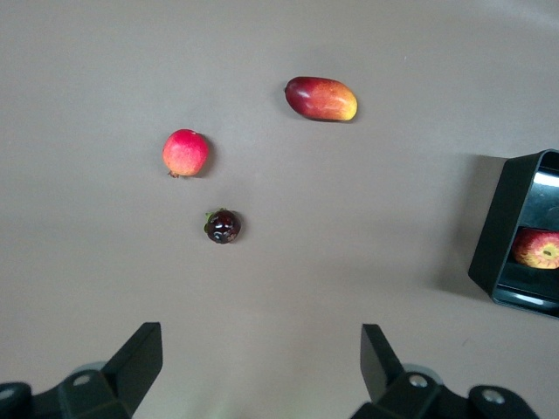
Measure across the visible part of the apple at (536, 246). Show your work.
Real size ≈ 6.2 cm
Edge pixels: (534, 267), (538, 230)
Apparent size = √((538 - 534)² + (267 - 230)²) = 37 px
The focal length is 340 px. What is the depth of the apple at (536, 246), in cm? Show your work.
Depth = focal length × real size / apparent size = 340 × 6.2 / 37 = 57.0 cm
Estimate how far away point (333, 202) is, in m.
0.62
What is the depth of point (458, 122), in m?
0.58
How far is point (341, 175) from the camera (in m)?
0.61
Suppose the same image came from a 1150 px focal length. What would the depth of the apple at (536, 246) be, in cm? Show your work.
Depth = focal length × real size / apparent size = 1150 × 6.2 / 37 = 192.7 cm
